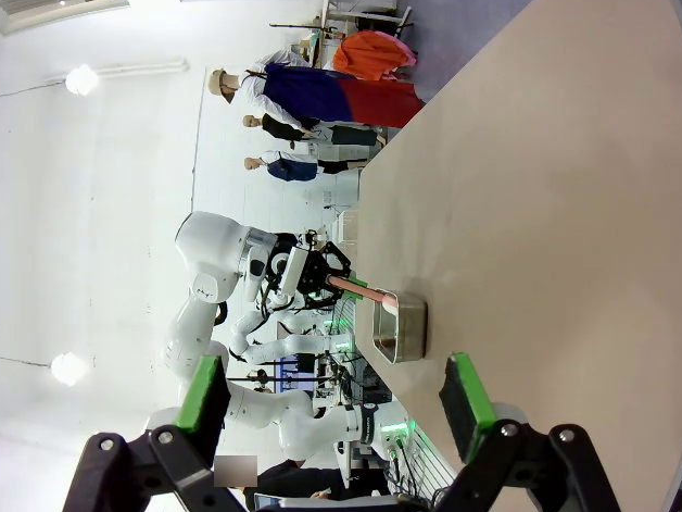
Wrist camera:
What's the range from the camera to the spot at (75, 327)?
Approximately 12.7 ft.
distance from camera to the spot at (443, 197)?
Approximately 2.0 ft.
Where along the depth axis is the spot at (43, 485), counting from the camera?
Approximately 9.5 ft.
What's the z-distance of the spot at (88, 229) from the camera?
Approximately 13.1 ft.
